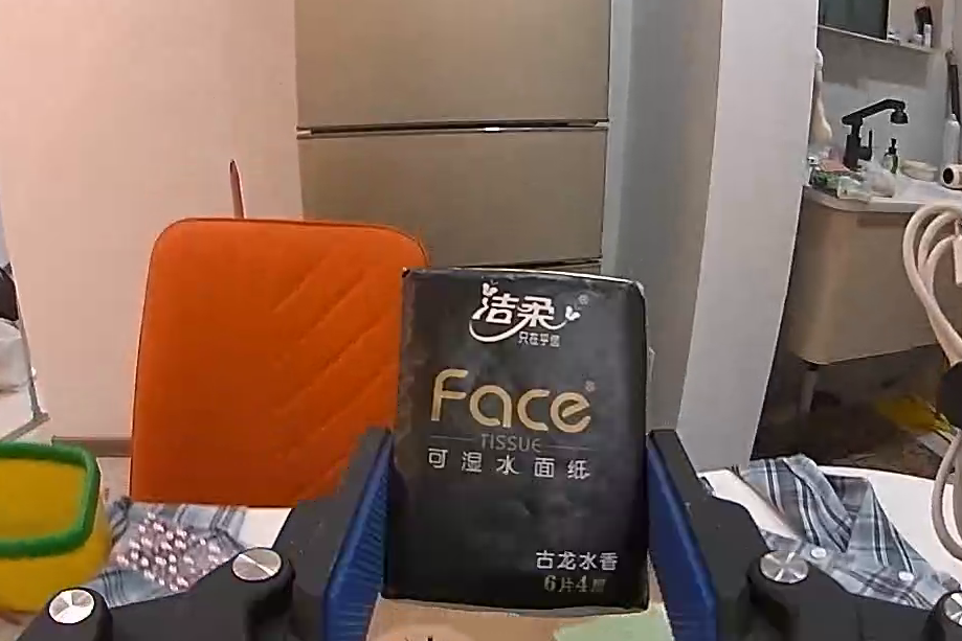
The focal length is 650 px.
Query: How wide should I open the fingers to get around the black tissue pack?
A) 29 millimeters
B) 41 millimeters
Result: B)
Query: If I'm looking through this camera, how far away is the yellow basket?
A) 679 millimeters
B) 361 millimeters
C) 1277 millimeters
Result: B)
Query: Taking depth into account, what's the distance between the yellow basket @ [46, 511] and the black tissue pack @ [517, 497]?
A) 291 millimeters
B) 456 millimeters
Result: B)
